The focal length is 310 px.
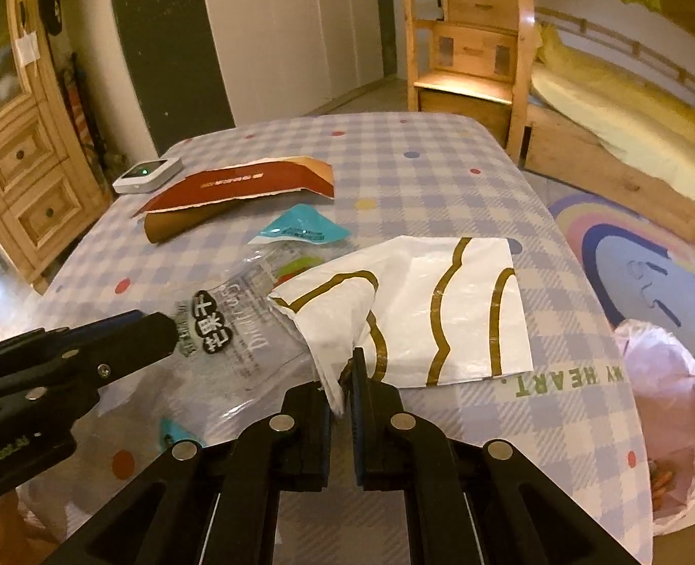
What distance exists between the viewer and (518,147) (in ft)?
3.31

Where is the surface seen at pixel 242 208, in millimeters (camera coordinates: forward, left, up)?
(223, 79, 56)

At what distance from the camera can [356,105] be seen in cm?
170.5

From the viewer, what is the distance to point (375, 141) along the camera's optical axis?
0.945 feet

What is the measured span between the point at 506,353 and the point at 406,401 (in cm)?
4.9

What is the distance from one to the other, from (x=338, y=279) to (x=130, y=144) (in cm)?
125.1

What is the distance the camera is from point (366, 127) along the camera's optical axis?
319 millimetres

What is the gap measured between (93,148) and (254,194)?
4.278ft

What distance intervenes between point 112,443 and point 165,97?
112.2cm

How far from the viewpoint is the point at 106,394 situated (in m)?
0.12

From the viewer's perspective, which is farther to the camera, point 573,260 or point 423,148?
point 423,148

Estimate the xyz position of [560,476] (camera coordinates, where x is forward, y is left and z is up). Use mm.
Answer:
(83, -84, -75)

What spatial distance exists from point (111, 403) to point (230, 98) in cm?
128.1

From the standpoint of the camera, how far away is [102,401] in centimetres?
11.9

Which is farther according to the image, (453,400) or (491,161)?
(491,161)

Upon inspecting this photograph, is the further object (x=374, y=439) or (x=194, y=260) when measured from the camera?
(x=194, y=260)

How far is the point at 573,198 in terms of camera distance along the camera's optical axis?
913mm

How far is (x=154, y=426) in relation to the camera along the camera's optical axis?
0.11 m

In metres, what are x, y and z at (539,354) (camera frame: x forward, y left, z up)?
(0.122, -0.088, -0.033)

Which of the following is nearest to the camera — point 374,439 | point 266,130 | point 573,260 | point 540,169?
point 374,439

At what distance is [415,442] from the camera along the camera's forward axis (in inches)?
2.74

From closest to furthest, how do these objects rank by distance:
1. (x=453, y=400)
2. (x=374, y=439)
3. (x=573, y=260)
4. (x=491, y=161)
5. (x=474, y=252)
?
(x=374, y=439) < (x=453, y=400) < (x=474, y=252) < (x=573, y=260) < (x=491, y=161)

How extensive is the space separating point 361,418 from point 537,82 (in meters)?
1.23
